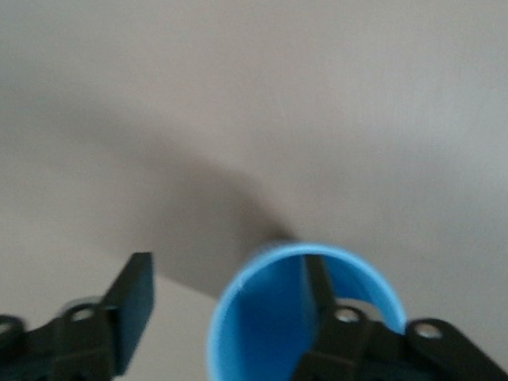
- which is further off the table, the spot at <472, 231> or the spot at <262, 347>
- the spot at <262, 347>
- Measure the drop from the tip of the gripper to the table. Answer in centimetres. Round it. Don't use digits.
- eleven centimetres
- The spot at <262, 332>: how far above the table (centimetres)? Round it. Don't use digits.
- four centimetres
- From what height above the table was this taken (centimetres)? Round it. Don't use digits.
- twenty-six centimetres
